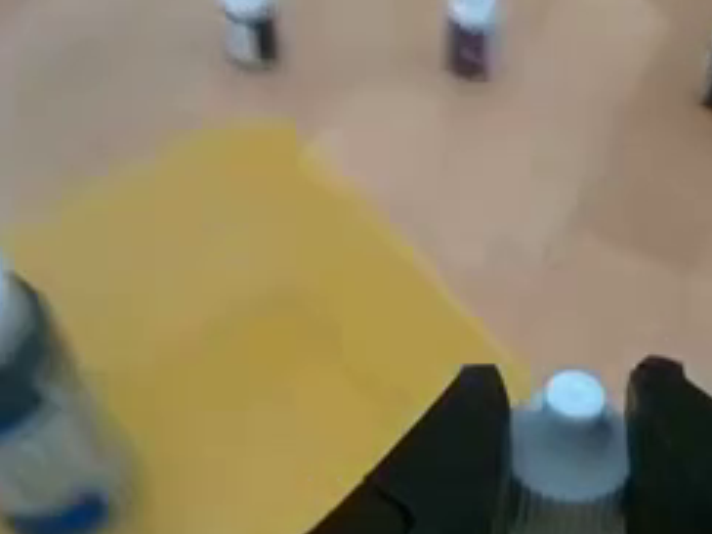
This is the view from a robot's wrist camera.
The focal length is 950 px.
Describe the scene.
A black gripper at the lower right holds a grey, ribbed object with a white top above a light brown surface. A yellow sheet lies on the surface, with a bottle with a blue area at the left edge. Small white-capped containers stand farther back, and the picture is blurry.
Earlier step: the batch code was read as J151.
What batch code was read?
The batch code was J151.
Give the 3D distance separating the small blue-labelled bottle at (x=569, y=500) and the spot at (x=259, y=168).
10 inches
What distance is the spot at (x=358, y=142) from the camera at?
13 inches
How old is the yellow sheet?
Can't tell from the photo.
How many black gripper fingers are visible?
Two black gripper fingers are visible.
